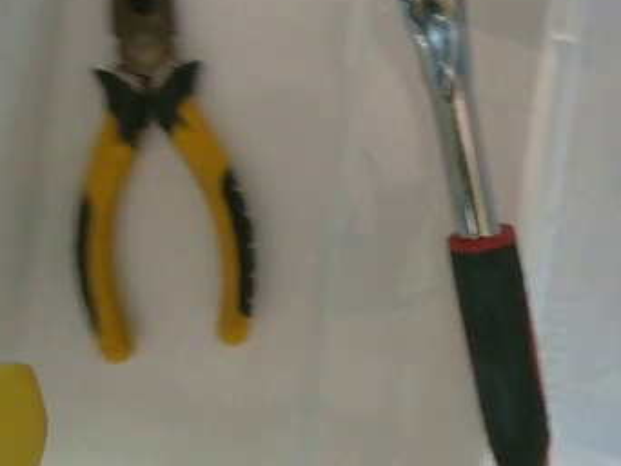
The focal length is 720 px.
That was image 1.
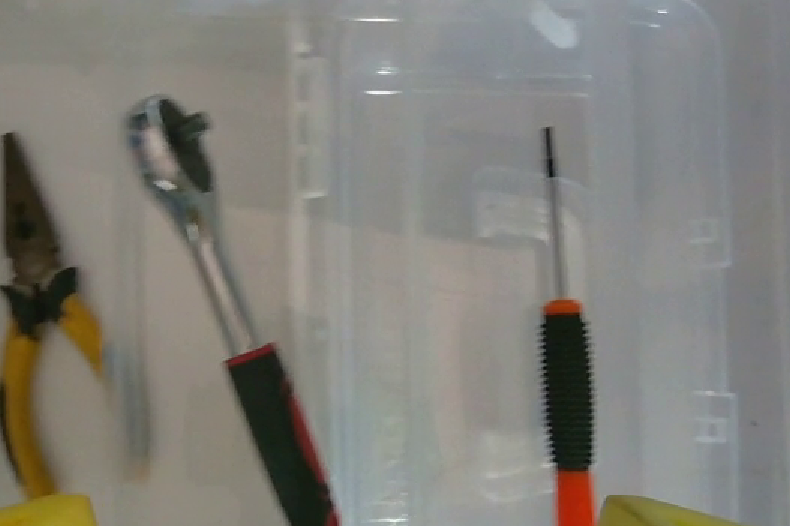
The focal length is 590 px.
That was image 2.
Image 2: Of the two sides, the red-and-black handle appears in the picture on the left.
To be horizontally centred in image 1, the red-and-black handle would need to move left.
